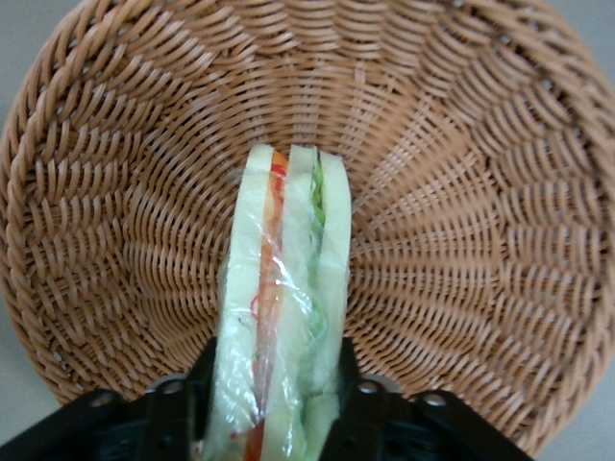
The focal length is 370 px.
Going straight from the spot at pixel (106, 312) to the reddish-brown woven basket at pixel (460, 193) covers 0.21 metres.
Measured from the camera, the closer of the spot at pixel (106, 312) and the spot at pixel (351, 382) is the spot at pixel (351, 382).
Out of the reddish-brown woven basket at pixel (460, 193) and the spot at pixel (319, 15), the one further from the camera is the reddish-brown woven basket at pixel (460, 193).
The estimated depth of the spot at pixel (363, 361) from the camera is 0.22 metres.
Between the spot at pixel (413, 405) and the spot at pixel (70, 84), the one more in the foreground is the spot at pixel (413, 405).
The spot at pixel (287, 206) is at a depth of 0.16 metres.
